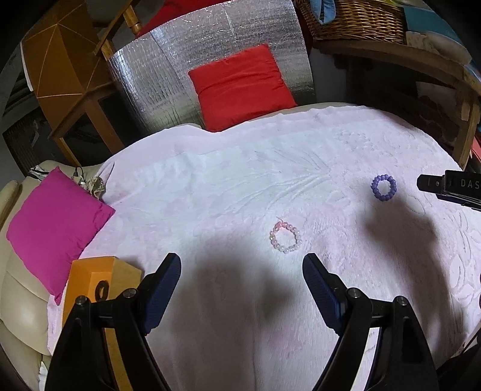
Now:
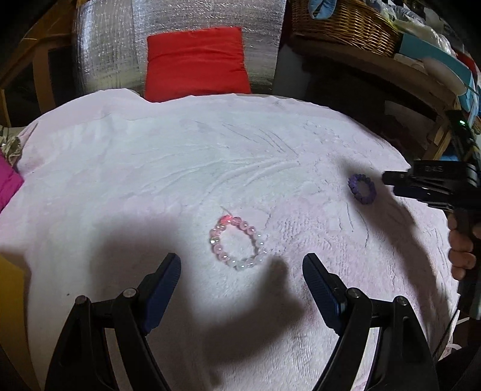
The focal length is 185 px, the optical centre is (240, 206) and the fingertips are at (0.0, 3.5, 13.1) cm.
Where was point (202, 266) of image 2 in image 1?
[265, 252]
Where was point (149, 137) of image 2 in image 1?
[222, 169]
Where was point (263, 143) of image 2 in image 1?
[304, 162]
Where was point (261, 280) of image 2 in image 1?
[298, 259]
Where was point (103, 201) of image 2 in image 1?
[199, 220]
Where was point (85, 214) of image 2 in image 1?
[188, 230]
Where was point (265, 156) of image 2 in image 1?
[305, 175]
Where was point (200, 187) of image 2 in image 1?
[263, 205]
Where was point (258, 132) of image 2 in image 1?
[300, 153]
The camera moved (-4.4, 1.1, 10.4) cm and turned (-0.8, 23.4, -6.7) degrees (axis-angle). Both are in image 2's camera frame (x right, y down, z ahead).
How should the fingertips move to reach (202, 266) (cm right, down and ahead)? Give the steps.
Match in image 1: (265, 252)
Lens distortion: too large to triangulate
Estimated depth ~ 13.4 cm
Right of the camera ~ -2.9 cm
Down from the camera ~ 4.5 cm
From the fingertips = (right, down, depth) - fingertips = (-2.9, 4.5, 13.4) - (0.0, 3.5, 13.1) = (-2.9, 1.0, 0.3) cm
Would the fingertips close on that exact spot? maybe
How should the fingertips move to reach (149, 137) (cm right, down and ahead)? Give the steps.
Match in image 1: (222, 169)
Lens distortion: too large to triangulate
Estimated depth ~ 26.4 cm
Right of the camera ~ -15.0 cm
Down from the camera ~ -11.5 cm
From the fingertips = (right, down, depth) - fingertips = (-15.0, -11.5, 26.4) - (0.0, 3.5, 13.1) = (-15.0, -15.0, 13.3) cm
Would the fingertips close on that exact spot? no
